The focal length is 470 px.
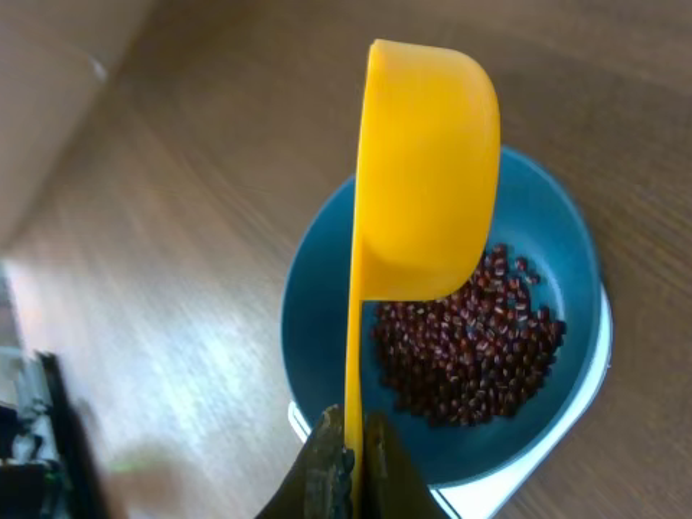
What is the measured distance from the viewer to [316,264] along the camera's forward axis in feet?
0.93

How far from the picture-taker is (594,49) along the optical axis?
31.5 centimetres

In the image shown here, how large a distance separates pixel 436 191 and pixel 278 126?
1.400 feet

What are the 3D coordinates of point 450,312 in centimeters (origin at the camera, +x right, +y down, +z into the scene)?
(6.1, 3.1, 27.3)

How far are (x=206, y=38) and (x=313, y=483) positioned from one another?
70.4 cm

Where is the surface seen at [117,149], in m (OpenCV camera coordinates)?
(-0.344, -0.166, 0.713)

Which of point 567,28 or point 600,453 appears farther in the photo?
point 567,28

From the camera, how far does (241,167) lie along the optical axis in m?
0.51

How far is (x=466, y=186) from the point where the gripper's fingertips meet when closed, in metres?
0.06

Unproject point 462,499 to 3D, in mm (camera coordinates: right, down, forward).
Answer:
(65, 135, 261)

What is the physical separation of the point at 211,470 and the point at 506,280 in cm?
30.8

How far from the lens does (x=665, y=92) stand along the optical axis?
28.0cm

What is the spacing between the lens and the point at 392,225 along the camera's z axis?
0.10 m

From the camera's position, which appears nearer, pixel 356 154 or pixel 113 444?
pixel 356 154

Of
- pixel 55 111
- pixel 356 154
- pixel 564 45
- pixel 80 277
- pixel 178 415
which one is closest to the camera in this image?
pixel 564 45

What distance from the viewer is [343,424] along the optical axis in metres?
0.08

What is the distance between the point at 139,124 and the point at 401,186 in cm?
70.1

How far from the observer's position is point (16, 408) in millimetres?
586

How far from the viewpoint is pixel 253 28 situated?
0.59 meters

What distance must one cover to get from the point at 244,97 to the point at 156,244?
204 mm

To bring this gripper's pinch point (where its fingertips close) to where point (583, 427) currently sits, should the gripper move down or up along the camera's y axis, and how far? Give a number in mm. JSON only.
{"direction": "down", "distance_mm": 59}

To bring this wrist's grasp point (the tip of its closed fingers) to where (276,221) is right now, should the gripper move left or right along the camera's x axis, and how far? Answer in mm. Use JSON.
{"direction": "left", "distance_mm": 70}

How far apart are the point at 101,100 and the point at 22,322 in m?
0.39

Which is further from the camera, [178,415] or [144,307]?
[144,307]

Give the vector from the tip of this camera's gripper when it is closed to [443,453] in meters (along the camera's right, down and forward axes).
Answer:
(0.047, 0.064, 0.142)

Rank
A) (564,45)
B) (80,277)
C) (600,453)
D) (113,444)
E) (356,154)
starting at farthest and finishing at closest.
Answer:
(80,277) → (113,444) → (356,154) → (564,45) → (600,453)

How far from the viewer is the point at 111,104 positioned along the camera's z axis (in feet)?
2.54
